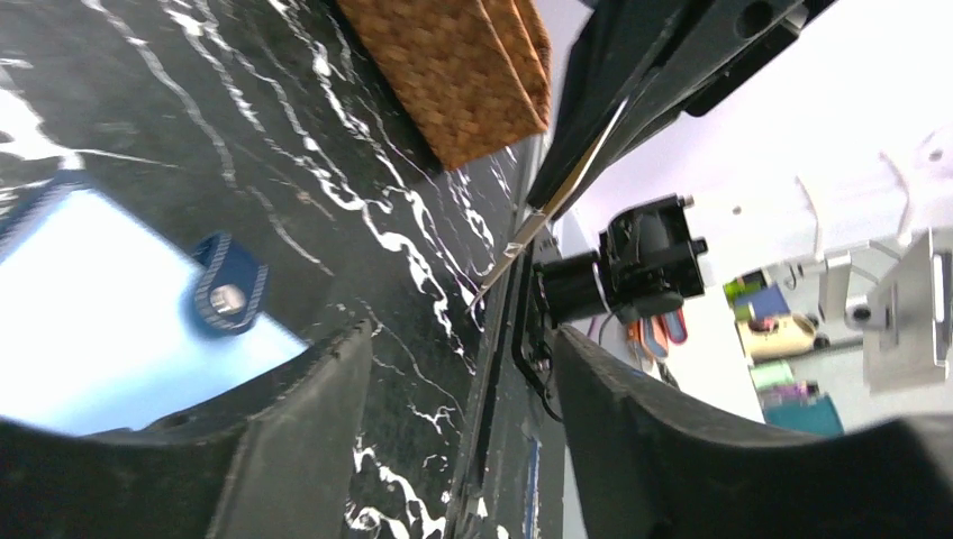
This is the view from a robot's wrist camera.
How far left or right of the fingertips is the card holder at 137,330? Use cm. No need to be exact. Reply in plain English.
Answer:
Roughly 9 centimeters to the left.
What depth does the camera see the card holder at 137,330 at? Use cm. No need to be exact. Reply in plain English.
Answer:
13 centimeters, roughly.
